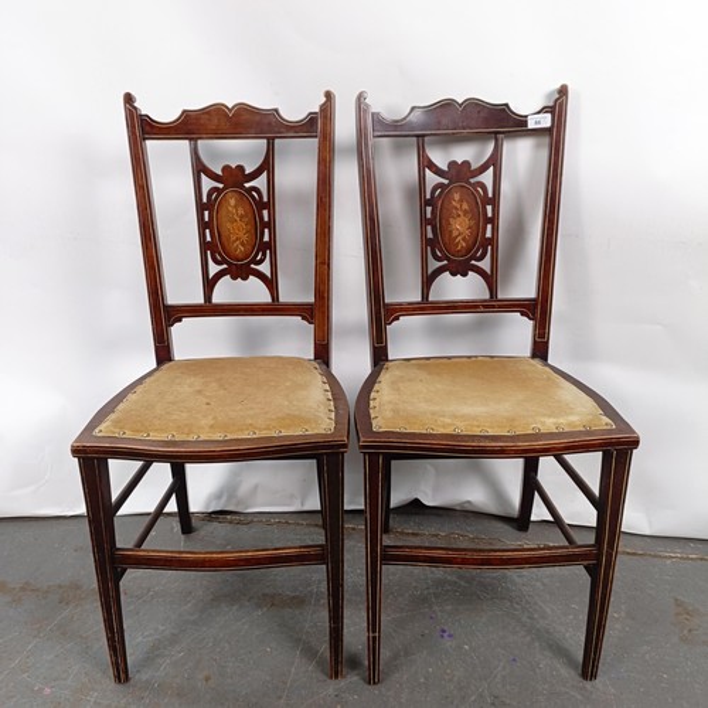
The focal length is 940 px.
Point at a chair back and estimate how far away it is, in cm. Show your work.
Pixel: (459, 208)
Edge pixels: (385, 358), (476, 101)
Size in the image = sqrt((476 - 385)**2 + (358 - 101)**2) = 273 px
Real size ~ 47.3 cm
Depth = focal length * real size / size in the image = 940 * 47.3 / 273 = 162.9 cm
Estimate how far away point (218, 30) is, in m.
1.622
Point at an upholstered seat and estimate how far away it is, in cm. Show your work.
Pixel: (224, 400)
Edge pixels: (94, 431), (329, 391)
Size in the image = sqrt((329 - 94)**2 + (431 - 391)**2) = 238 px
Real size ~ 36.6 cm
Depth = focal length * real size / size in the image = 940 * 36.6 / 238 = 144.6 cm
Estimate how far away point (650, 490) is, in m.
1.811
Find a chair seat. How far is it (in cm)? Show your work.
Pixel: (479, 397)
Edge pixels: (371, 394), (606, 414)
Size in the image = sqrt((606 - 371)**2 + (414 - 394)**2) = 236 px
Real size ~ 36.3 cm
Depth = focal length * real size / size in the image = 940 * 36.3 / 236 = 144.6 cm
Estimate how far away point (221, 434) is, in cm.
136.3
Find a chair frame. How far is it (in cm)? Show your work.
Pixel: (466, 442)
Edge pixels: (441, 102), (585, 676)
Size in the image = sqrt((585 - 441)**2 + (676 - 102)**2) = 592 px
Real size ~ 90.0 cm
Depth = focal length * real size / size in the image = 940 * 90.0 / 592 = 142.9 cm
